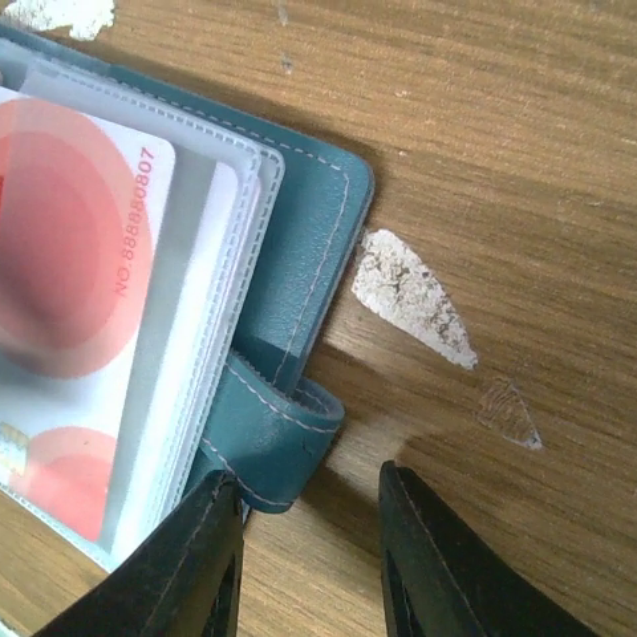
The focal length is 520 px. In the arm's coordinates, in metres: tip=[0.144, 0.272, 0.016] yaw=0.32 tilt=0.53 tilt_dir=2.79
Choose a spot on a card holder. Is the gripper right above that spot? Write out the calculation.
Card holder: pixel (272, 424)
Spot straight below the gripper: (311, 499)
Gap right in the image: about -0.004 m
Gap up in the image: about 0.016 m
Image right, in the arm's axes = (cos(yaw), sin(yaw)) = (cos(0.32), sin(0.32)) = (0.949, 0.315)
Image up, in the arm's axes = (-sin(yaw), cos(yaw)) = (-0.315, 0.949)
Move = gap right * image right + gap up * image up = -0.004 * (0.949, 0.315) + 0.016 * (-0.315, 0.949) = (-0.009, 0.014) m
New position = tip + move = (0.144, 0.272) + (-0.009, 0.014) = (0.135, 0.286) m
Length of the move = sqrt((-0.009)^2 + 0.014^2) = 0.017 m
Lined up (within 0.02 m)? 0.017 < 0.02, so yes
